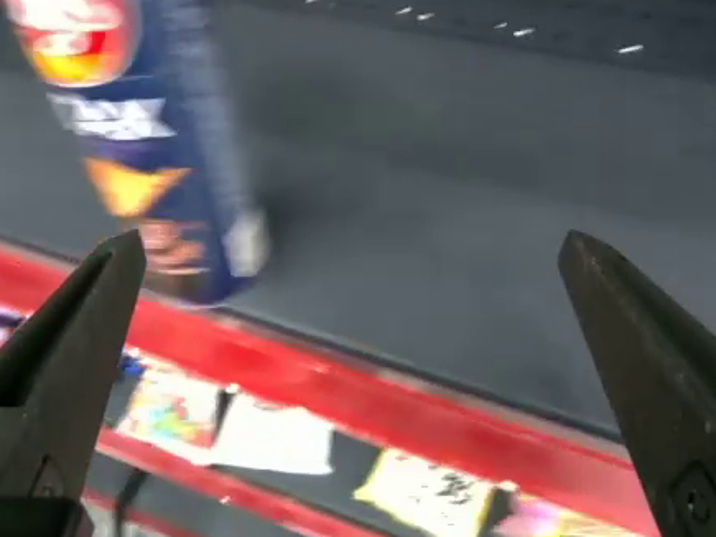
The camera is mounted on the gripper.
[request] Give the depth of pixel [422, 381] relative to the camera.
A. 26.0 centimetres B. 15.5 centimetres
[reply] A
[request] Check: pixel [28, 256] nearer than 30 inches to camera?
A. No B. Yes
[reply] B
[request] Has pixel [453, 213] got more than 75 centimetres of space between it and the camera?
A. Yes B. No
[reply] B
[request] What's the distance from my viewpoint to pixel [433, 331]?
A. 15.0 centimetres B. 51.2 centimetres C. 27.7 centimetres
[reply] C
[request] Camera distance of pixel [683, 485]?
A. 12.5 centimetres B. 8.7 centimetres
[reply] B
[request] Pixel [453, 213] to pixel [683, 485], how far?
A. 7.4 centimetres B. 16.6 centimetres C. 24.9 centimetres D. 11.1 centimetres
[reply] C
